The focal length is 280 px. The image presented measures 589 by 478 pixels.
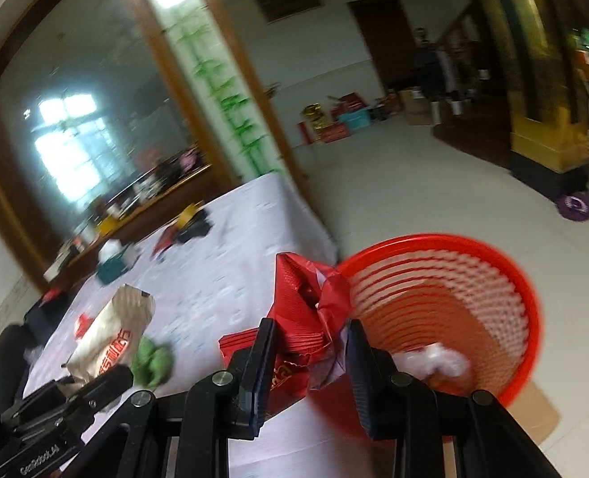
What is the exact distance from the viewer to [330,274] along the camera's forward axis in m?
0.113

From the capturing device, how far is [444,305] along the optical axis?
0.872ft

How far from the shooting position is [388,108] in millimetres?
3825

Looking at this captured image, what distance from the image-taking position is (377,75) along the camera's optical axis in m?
3.853

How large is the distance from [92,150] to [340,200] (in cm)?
183.6

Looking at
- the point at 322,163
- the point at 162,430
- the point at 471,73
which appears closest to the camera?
the point at 162,430

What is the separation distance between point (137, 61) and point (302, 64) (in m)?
3.635

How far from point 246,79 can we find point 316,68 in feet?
12.064

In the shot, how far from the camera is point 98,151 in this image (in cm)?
101.4

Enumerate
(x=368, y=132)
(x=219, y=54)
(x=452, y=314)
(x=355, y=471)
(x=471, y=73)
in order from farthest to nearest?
(x=368, y=132) > (x=471, y=73) > (x=219, y=54) > (x=452, y=314) > (x=355, y=471)

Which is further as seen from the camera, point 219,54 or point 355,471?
point 219,54

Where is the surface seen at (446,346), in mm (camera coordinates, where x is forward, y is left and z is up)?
(267, -177, -124)

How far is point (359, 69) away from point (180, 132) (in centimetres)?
392.3

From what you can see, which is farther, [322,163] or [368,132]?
[368,132]

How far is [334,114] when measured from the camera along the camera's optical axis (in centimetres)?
397.4

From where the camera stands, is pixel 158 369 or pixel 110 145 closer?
pixel 158 369

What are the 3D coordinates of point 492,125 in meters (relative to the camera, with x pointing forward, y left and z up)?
(1.756, -1.664, 1.006)

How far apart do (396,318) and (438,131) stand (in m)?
2.989

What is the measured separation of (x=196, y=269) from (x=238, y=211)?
208 millimetres

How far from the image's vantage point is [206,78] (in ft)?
3.104

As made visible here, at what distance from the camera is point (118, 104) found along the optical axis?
0.928m

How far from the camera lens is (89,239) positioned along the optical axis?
108.1 centimetres

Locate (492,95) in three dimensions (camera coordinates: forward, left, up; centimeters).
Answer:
(191.3, -191.4, 147.3)
